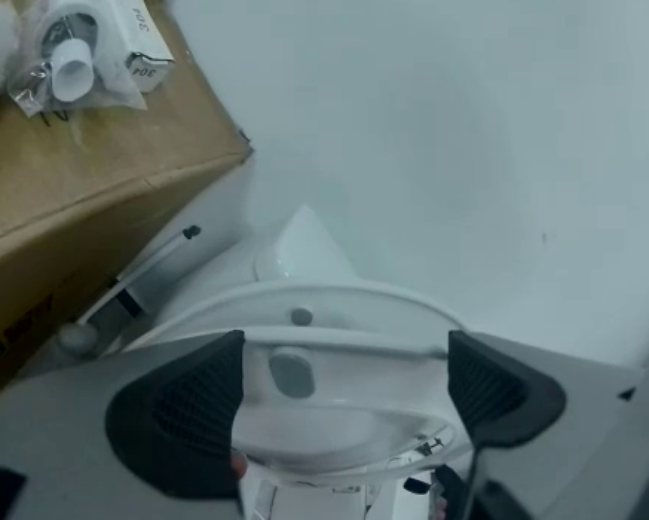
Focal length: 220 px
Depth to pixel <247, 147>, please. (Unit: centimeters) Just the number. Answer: 29.1
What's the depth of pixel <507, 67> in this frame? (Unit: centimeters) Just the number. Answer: 18.9
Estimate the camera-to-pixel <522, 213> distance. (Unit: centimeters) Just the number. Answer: 29.9
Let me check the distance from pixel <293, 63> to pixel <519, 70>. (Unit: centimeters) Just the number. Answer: 33.6
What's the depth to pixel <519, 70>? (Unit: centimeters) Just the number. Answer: 18.6
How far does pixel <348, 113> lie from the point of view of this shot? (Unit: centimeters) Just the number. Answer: 26.3
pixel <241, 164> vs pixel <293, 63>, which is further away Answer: pixel <241, 164>
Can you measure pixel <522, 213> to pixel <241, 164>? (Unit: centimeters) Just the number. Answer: 47.4
